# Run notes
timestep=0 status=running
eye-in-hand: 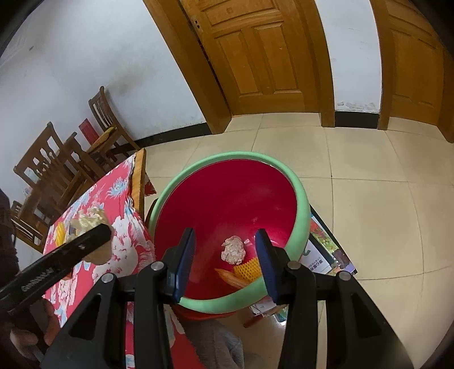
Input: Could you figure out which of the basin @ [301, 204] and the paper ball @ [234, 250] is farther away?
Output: The paper ball
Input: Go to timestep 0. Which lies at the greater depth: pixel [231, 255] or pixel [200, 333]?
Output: Pixel [231, 255]
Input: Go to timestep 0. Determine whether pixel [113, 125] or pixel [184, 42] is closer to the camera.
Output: Pixel [184, 42]
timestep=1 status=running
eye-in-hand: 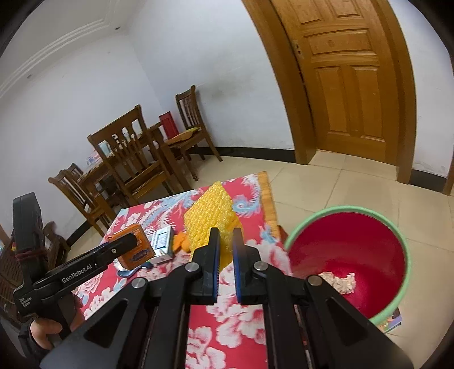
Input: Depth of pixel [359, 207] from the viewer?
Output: 26.9 centimetres
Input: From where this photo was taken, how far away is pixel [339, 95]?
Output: 97.7 centimetres
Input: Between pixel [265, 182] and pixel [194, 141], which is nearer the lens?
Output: Pixel [265, 182]
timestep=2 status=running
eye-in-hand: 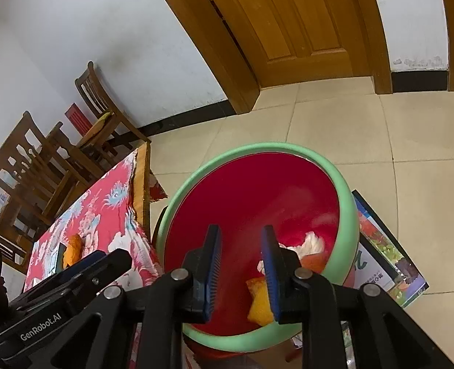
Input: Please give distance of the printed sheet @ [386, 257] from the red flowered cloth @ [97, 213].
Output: 53.5 centimetres
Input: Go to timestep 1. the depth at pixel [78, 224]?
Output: 195.4 centimetres
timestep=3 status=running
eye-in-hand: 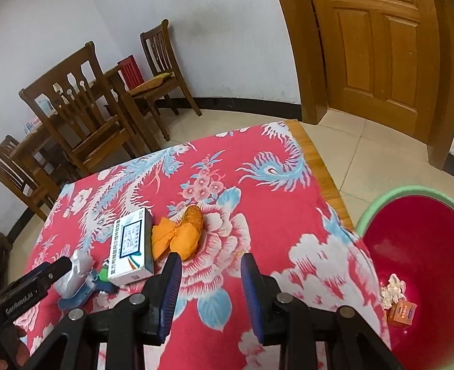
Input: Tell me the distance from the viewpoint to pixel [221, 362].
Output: 12.6 centimetres
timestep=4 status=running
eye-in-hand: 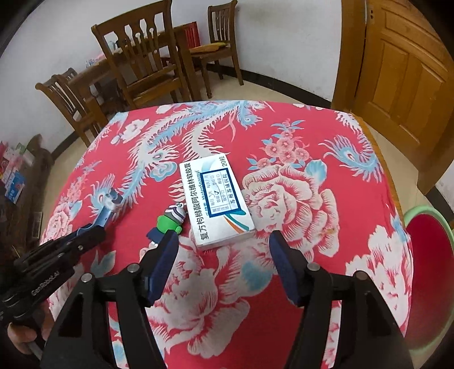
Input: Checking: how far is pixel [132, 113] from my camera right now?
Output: 34.6 centimetres
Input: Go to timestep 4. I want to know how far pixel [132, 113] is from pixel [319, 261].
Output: 44.7 centimetres
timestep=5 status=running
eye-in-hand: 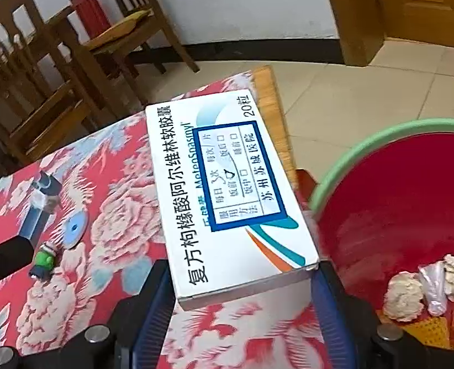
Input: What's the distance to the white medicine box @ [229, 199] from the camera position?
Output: 11.8 centimetres
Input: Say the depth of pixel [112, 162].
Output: 42.3 centimetres
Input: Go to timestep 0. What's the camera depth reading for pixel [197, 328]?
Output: 21.1 centimetres
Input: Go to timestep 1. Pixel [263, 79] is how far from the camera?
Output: 112.2 centimetres
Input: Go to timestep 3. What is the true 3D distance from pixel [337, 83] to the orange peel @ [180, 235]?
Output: 145.6 centimetres
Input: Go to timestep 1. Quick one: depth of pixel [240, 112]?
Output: 151.6 centimetres
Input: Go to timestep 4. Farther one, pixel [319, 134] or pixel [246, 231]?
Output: Pixel [319, 134]
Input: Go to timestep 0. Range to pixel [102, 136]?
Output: 147.3 centimetres
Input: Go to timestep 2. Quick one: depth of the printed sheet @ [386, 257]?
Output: 31.4 centimetres
